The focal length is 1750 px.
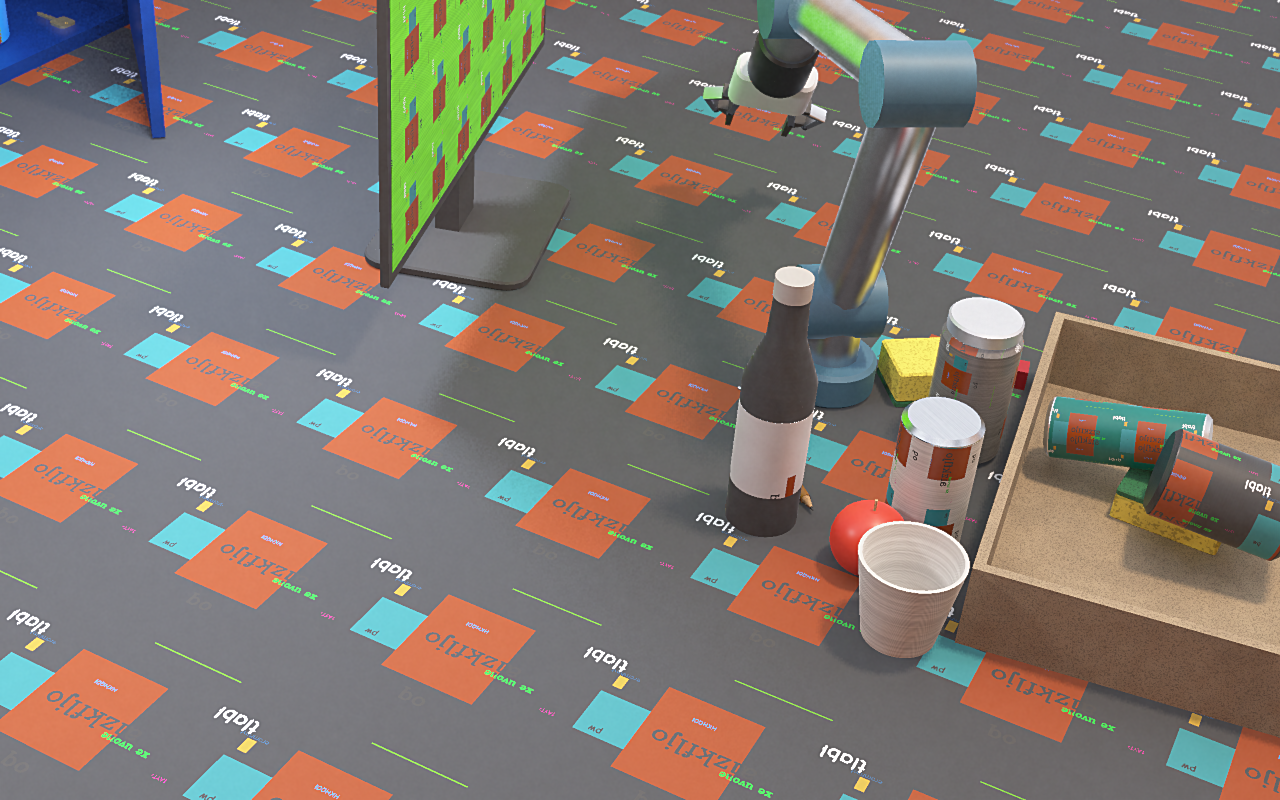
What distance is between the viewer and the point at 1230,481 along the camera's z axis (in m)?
1.37

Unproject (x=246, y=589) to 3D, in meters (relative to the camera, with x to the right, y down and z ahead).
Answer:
(-0.301, 0.145, 1.336)

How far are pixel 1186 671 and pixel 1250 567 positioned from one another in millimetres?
198

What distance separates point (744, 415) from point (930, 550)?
0.587 ft

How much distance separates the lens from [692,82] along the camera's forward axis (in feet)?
7.05

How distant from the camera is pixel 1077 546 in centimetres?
144.9

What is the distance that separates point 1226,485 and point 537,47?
36.90 inches

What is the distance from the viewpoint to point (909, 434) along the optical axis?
4.487ft

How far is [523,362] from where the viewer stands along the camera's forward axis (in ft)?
5.31

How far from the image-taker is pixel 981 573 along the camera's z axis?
1.30m

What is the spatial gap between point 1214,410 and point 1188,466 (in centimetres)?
24.7

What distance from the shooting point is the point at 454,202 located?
1.77m

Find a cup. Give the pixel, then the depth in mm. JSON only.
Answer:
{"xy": [912, 567], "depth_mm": 1354}

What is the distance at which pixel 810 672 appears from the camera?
4.287ft

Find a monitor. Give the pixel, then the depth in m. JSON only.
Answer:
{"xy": [439, 136], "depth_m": 1.610}

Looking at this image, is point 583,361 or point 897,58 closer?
point 897,58

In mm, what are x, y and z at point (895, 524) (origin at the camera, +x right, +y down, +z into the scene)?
(195, 95, 1338)

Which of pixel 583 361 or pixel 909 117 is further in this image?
pixel 583 361
